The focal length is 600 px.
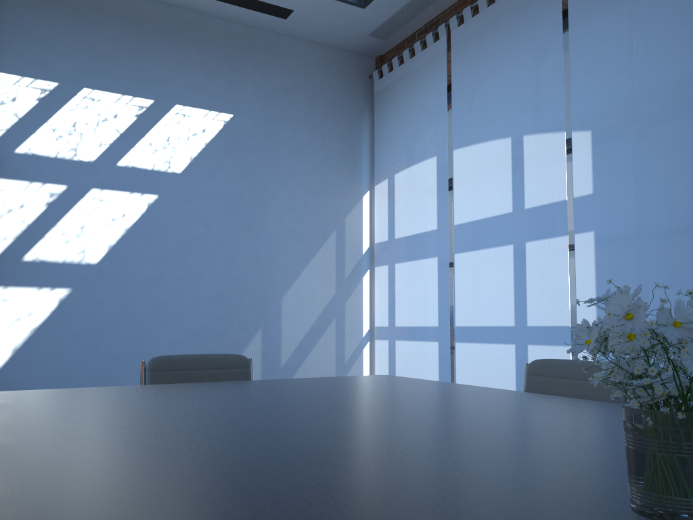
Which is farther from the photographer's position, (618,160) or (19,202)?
(19,202)

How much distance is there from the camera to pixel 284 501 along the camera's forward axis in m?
0.84

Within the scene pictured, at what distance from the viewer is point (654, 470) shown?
758 millimetres

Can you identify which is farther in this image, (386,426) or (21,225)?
(21,225)

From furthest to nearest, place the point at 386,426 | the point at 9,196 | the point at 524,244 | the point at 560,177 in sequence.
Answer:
the point at 9,196, the point at 524,244, the point at 560,177, the point at 386,426

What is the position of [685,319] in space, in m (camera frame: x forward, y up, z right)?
(0.70, -0.04, 0.39)

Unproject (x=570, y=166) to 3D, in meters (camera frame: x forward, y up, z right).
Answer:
(4.81, 0.94, 1.80)

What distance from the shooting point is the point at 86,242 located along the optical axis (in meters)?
5.01

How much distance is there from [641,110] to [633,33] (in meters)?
0.50

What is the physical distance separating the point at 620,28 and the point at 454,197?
5.97 ft

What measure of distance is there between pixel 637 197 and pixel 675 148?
344 mm

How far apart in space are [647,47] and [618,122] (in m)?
0.45

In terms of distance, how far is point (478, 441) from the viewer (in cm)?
129

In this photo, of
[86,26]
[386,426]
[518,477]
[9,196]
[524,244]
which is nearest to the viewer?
[518,477]

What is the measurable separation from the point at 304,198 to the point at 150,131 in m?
1.57

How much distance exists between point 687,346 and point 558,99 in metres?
3.95

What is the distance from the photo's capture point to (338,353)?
6.11 meters

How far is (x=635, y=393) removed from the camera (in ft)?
2.85

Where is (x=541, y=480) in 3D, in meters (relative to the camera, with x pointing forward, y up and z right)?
(0.96, -0.31, 0.31)

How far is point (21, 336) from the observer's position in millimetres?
4731

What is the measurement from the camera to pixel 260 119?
5.85 meters

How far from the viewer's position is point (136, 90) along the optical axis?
208 inches

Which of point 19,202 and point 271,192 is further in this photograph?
point 271,192
